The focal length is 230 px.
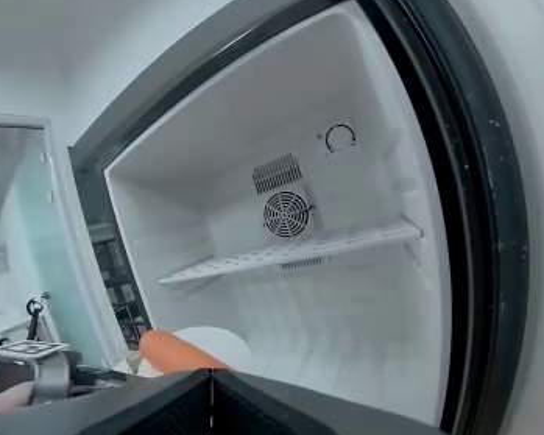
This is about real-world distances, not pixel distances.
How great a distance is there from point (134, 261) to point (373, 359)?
431 mm

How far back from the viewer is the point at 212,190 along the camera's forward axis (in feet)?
1.498

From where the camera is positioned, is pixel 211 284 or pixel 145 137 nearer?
pixel 145 137

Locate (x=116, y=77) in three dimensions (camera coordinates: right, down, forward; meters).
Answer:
(-0.884, -0.908, 1.174)

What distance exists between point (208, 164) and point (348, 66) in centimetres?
26.1

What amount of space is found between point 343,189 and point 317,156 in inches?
2.55

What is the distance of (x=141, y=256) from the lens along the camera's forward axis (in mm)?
307

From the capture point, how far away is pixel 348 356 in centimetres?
38.7

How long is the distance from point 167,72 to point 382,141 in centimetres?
134.9

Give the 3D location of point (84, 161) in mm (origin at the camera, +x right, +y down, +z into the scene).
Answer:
(-1567, -560, 1647)

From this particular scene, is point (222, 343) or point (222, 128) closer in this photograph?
point (222, 343)

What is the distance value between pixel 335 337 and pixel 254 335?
0.169m

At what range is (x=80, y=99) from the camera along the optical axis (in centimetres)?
132.0

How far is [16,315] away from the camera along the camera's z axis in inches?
55.39

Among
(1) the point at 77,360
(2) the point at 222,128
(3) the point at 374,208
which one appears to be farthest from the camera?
(3) the point at 374,208

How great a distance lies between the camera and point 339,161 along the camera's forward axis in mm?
370

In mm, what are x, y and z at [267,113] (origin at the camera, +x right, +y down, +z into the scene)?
(-3, -133, 301)

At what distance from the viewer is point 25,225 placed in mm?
1422

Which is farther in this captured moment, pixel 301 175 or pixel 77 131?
pixel 77 131

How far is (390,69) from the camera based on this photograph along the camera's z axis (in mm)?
158

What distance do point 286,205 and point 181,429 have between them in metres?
0.363

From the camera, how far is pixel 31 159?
127.3 centimetres

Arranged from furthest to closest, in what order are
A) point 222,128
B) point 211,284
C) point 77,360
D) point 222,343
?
point 211,284, point 222,128, point 222,343, point 77,360
